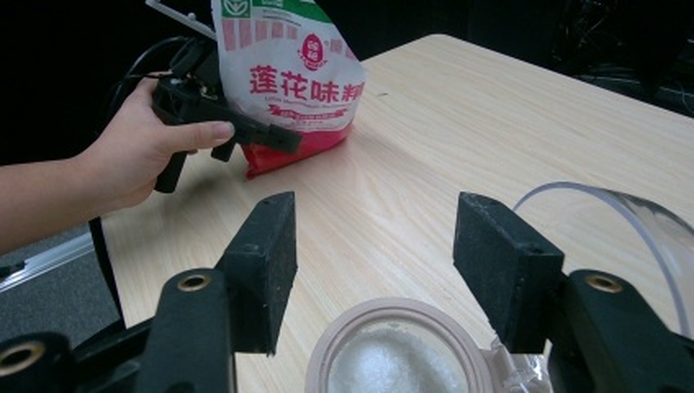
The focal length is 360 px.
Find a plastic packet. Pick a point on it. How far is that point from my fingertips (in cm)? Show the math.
Where the fingertips would meet: at (374, 217), depth ≈ 11.2 cm
Plastic packet: at (292, 74), depth ≈ 31.1 cm
Ahead = object depth - fingertip depth = 31.1 - 11.2 = 19.9 cm
Right of the fingertips ≈ -5.6 cm
Down from the fingertips ≈ -11.3 cm
Distance = √(ahead² + right² + down²) = √(19.9² + (-5.6)² + (-11.3)²) = 23.6 cm
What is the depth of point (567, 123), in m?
0.42
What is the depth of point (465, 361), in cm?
15.4
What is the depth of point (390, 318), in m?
0.17
